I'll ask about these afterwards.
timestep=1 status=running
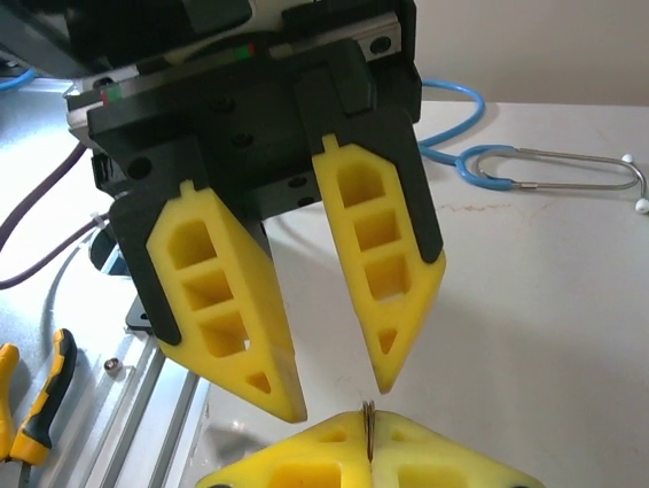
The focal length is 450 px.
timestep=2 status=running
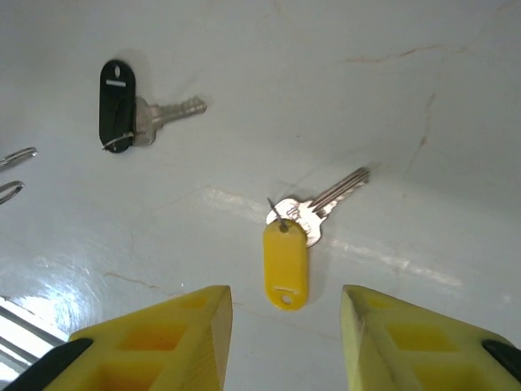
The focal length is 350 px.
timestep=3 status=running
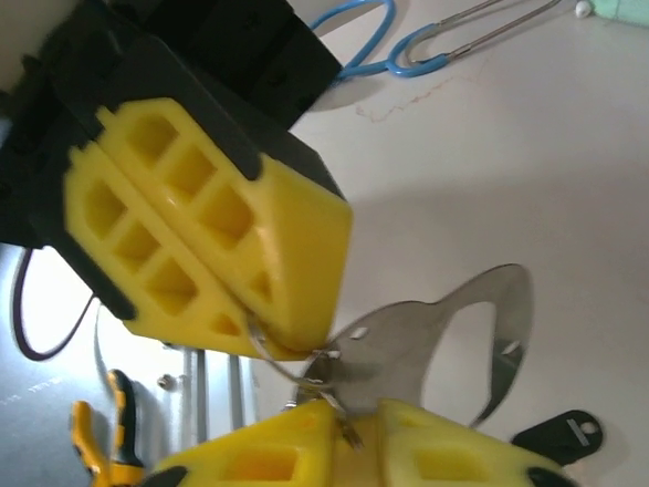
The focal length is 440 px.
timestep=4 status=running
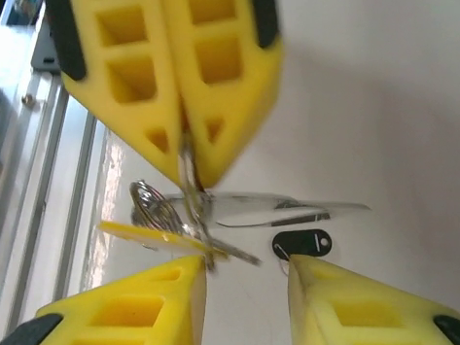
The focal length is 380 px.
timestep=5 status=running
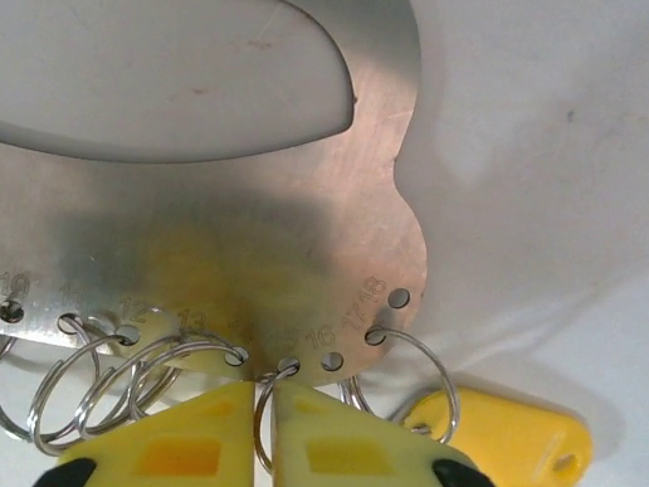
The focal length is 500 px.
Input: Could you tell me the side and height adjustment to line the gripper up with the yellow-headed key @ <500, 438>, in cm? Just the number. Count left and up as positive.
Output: -5.2, -1.7
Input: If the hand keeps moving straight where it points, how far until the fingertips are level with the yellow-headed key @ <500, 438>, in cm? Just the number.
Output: 0.8
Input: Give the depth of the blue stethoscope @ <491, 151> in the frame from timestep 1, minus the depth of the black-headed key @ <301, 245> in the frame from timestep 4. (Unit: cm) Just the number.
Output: 17.0
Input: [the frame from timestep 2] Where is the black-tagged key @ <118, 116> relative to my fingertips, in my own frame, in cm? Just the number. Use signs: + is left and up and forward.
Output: +8.8, +2.0, +10.6
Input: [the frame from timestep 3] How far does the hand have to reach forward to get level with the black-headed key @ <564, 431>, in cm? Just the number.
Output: 9.1
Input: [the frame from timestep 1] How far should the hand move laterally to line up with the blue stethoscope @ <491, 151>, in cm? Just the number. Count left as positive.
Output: -12.8
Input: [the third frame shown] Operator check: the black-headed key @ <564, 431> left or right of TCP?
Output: right
